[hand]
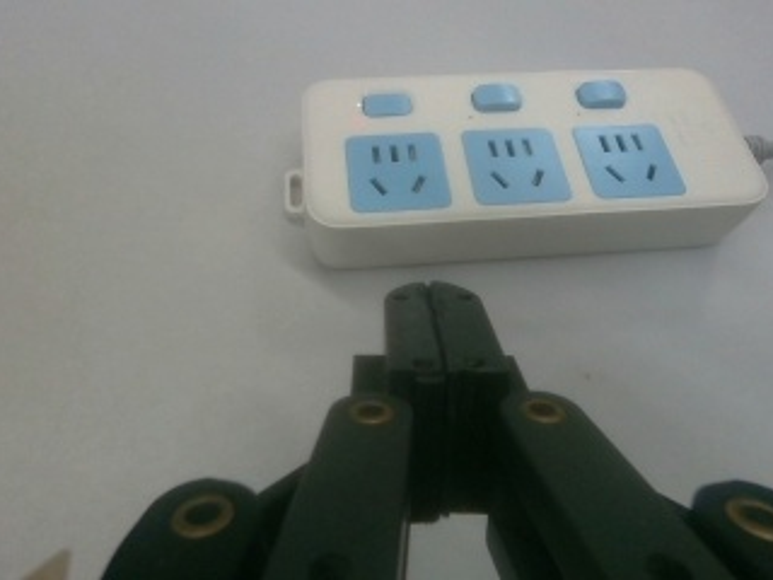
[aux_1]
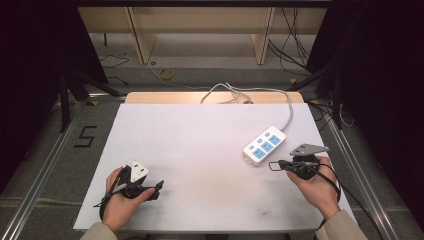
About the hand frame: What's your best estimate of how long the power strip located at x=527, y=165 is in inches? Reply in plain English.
I'd put the power strip located at x=527, y=165 at 6.9 inches.
